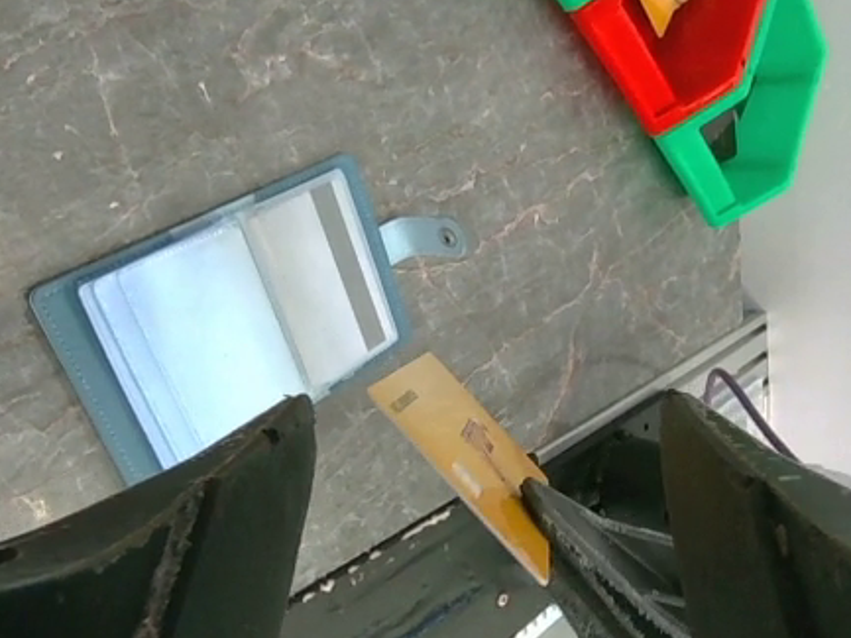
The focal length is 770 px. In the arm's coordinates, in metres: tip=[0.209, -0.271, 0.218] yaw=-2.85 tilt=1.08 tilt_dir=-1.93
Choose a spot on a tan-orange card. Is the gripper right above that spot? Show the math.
Tan-orange card: pixel (458, 438)
Spot straight below the gripper: (69, 337)
Offset right in the picture ≈ 0.021 m
Offset up in the picture ≈ -0.013 m
Picture right, in the arm's axes = (cos(yaw), sin(yaw)) = (cos(-2.85), sin(-2.85)) = (-0.958, -0.287)
Picture up, in the arm's axes = (-sin(yaw), cos(yaw)) = (0.287, -0.958)
Move = offset right × picture right + offset up × picture up = 0.021 × (-0.958, -0.287) + (-0.013) × (0.287, -0.958) = (-0.024, 0.006) m
Goal = tip + move = (0.209, -0.271) + (-0.024, 0.006) = (0.185, -0.265) m
Distance to move = √((-0.024)² + 0.006²) = 0.025 m
Lined up (within 0.02 m)? 0.025 ≥ 0.02, so no
